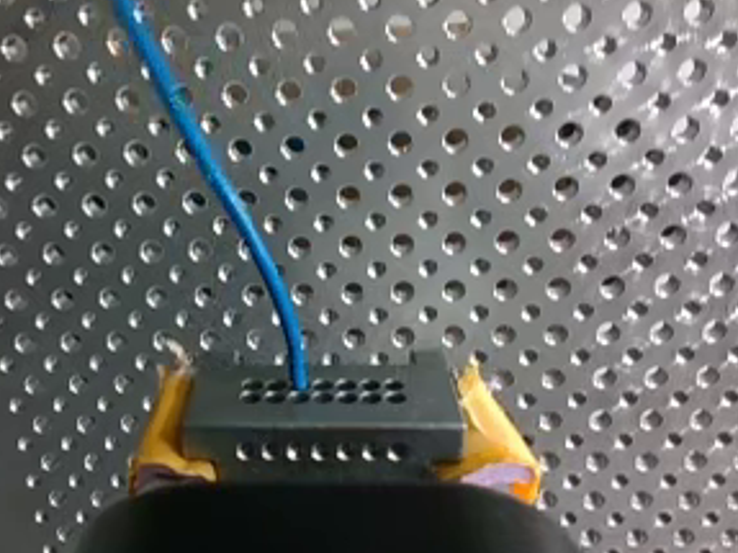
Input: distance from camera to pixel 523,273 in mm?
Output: 308 mm
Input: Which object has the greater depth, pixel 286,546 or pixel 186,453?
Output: pixel 186,453
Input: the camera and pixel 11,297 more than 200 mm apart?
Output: yep
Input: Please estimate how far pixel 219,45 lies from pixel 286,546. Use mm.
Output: 234 mm
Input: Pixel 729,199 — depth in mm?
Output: 297 mm
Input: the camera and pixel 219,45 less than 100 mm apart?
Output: nope
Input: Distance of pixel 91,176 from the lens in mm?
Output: 294 mm
